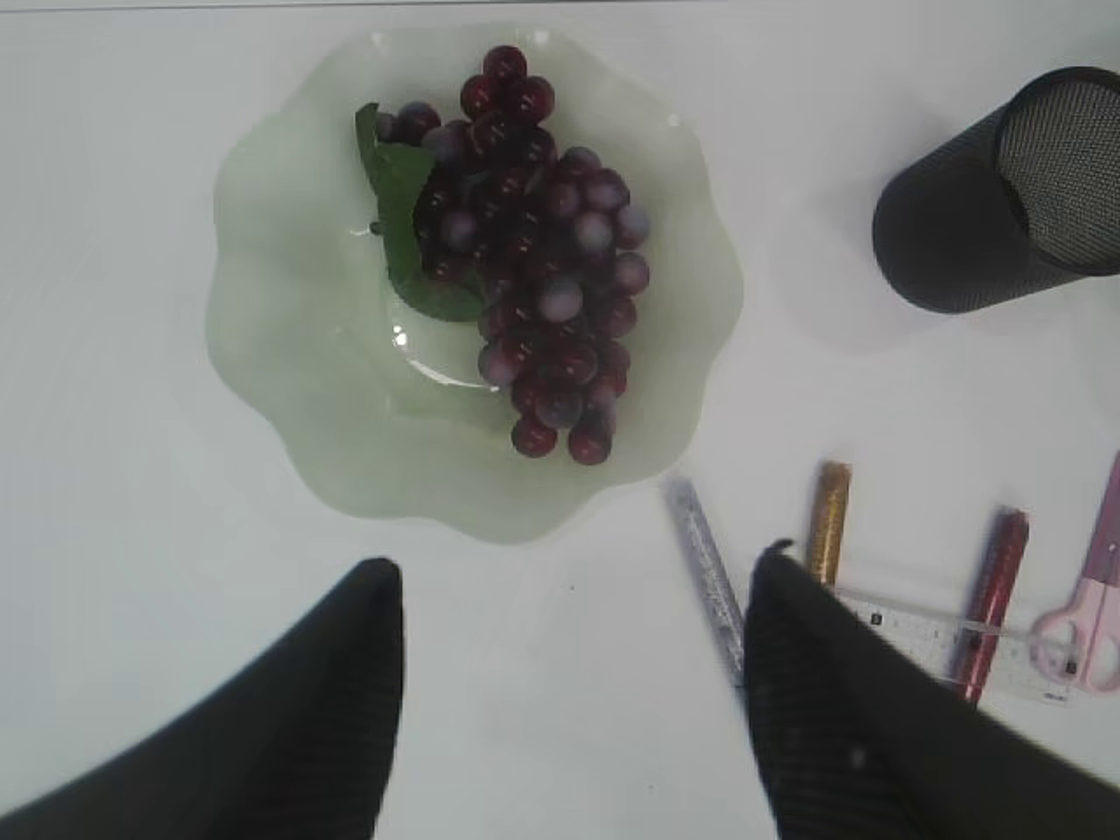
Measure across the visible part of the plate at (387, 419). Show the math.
True size ≈ 21.4 cm
Edges: (217, 262), (743, 299)
Apparent size = √((743 − 217)² + (299 − 262)²) = 527 px
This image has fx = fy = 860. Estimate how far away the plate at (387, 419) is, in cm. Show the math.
Distance from the camera = focal length × true size / apparent size = 860 × 21.4 / 527 = 34.9 cm
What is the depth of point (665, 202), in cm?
36.9
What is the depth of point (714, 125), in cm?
42.6
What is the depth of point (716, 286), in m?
0.363
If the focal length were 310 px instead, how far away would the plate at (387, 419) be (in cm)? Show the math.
Distance from the camera = focal length × true size / apparent size = 310 × 21.4 / 527 = 12.6 cm
